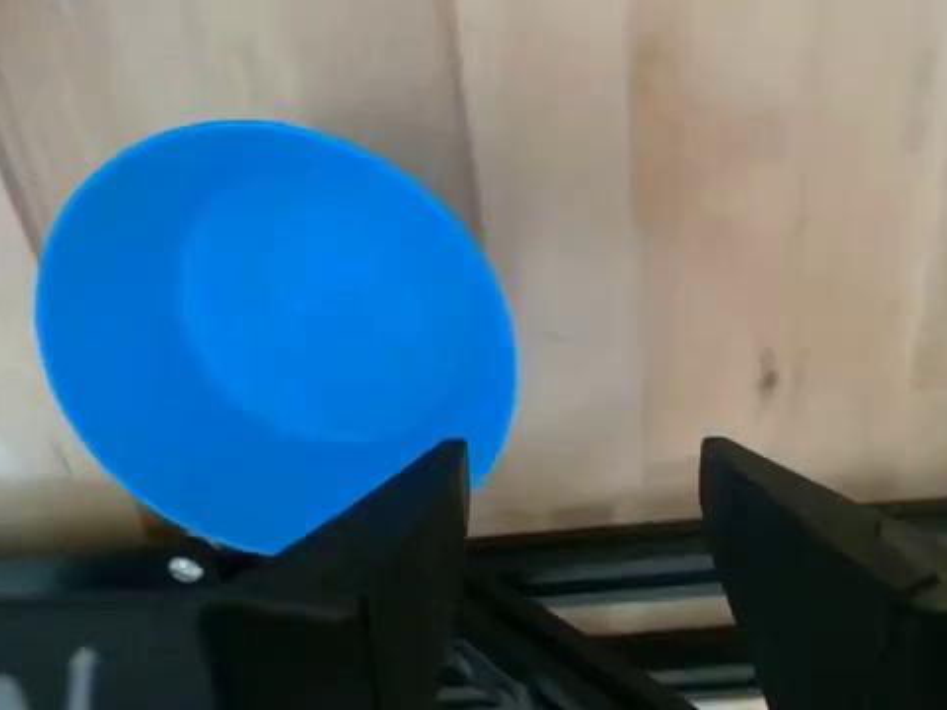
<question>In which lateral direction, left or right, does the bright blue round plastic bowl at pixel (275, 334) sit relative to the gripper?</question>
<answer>left</answer>
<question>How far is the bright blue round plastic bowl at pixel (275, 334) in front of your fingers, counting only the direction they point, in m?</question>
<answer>0.096</answer>
